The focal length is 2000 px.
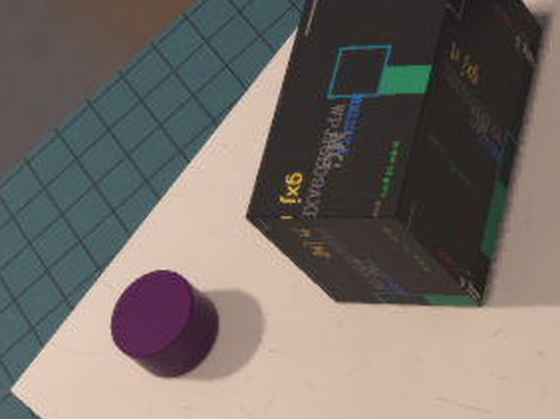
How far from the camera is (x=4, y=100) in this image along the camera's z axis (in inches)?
90.81

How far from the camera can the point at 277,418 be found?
827 millimetres

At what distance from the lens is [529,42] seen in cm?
84.1

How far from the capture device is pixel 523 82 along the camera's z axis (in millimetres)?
837

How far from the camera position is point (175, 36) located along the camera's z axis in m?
0.958

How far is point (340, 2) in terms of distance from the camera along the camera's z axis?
2.644ft

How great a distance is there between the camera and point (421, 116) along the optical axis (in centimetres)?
76.0

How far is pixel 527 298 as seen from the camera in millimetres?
796

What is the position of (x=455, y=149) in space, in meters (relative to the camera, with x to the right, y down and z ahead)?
(0.068, -0.023, 0.784)

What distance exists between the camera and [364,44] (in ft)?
2.591
